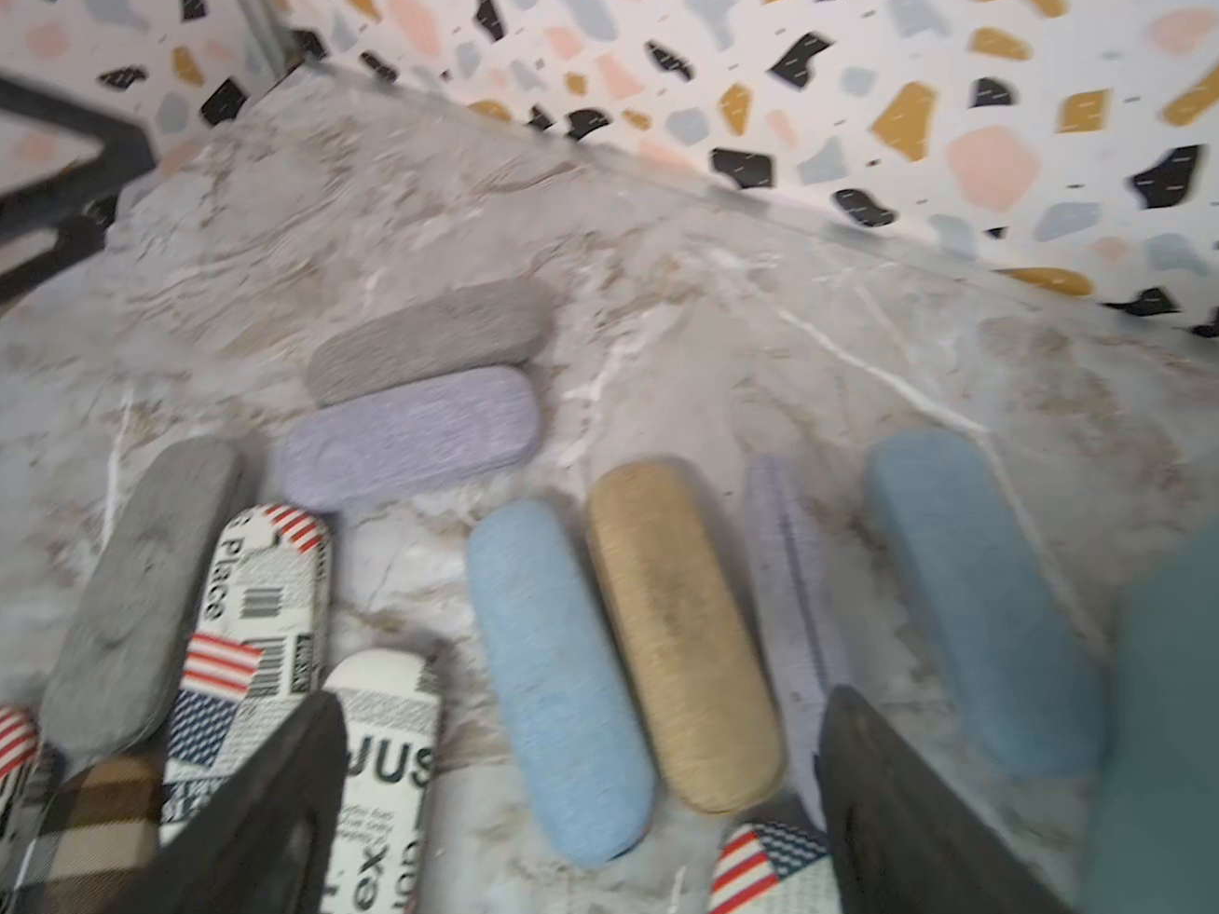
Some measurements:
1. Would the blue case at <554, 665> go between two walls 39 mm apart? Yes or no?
No.
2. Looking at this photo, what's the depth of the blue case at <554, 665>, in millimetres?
~303 mm.
